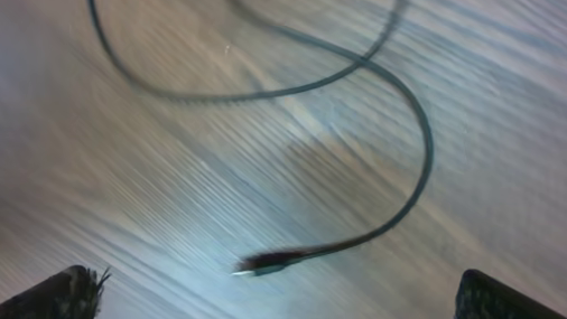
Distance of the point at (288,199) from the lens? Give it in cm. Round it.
27cm from the camera.
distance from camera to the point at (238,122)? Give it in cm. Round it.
I'd estimate 27cm.
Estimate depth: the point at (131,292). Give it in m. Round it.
Around 0.31m.
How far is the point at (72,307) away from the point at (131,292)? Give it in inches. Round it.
About 10in.
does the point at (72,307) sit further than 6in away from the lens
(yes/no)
No
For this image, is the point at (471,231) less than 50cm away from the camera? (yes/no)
Yes
